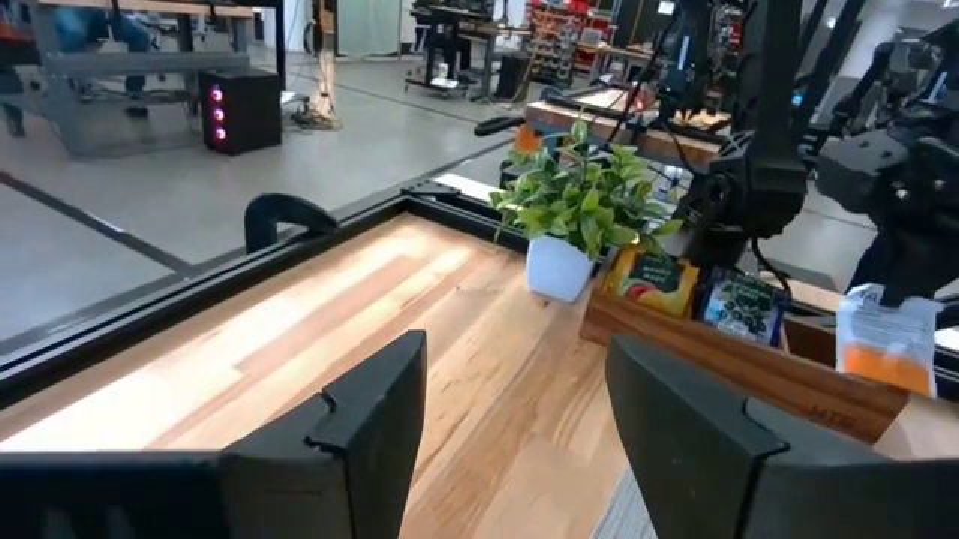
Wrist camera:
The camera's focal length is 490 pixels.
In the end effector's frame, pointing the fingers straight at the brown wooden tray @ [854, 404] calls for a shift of 27.8 centimeters right and 16.8 centimeters down.
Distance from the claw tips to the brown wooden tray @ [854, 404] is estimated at 39.2 centimeters.
